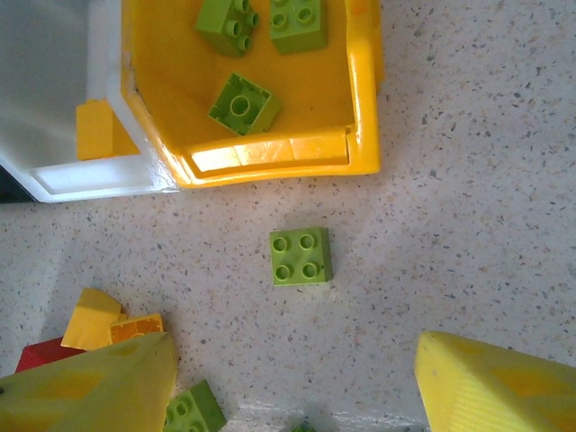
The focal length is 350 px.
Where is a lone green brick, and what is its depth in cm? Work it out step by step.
Position in the image: (300, 256)
Edges: (272, 259), (330, 254)
Size in pixels = √((330 - 272)² + (259 - 254)²) = 58 px
True size ≈ 3.4 cm
Depth = focal length · true size / size in pixels = 350 · 3.4 / 58 = 20.5 cm
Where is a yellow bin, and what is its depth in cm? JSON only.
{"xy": [365, 109], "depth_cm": 15.6}
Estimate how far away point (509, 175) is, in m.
0.186
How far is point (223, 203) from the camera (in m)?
0.240
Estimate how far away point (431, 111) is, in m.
0.201
